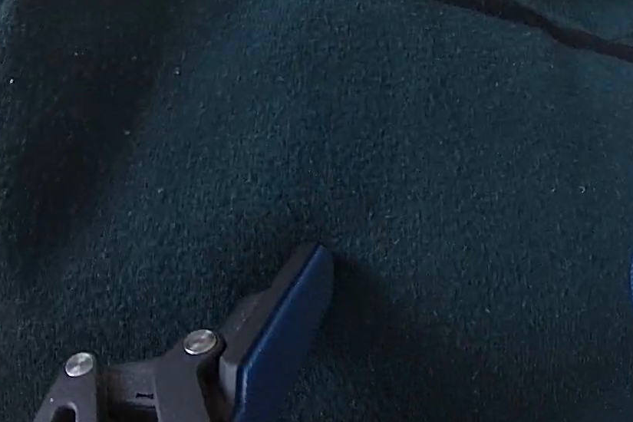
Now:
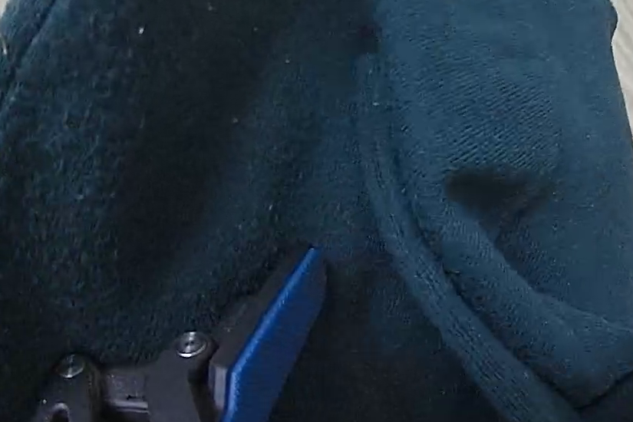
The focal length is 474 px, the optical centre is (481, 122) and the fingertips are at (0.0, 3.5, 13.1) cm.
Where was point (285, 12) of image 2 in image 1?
[165, 39]
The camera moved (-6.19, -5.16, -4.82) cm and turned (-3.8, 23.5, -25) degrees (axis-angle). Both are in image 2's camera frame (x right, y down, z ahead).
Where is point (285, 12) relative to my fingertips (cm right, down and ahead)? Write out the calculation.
Same point in image 1: (165, 39)
Lens distortion: too large to triangulate
Depth ≈ 12.2 cm
Right of the camera ≈ -5.5 cm
Down from the camera ≈ -3.1 cm
From the fingertips = (right, down, depth) − fingertips = (-5.5, -3.1, 12.2) − (0.0, 3.5, 13.1) = (-5.5, -6.6, -0.9) cm
Is that point where the fingertips would close? no
